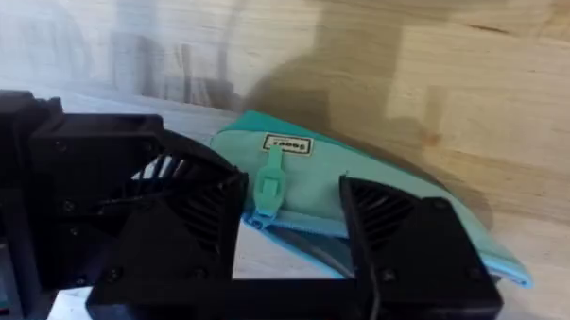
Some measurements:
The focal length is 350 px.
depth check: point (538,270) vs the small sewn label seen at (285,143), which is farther point (538,270)
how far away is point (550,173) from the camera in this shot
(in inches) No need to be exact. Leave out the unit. 11
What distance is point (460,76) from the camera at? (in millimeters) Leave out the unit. 248
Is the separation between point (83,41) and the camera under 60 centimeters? yes
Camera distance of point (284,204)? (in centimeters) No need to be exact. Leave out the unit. 21
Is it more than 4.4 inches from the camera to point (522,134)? yes
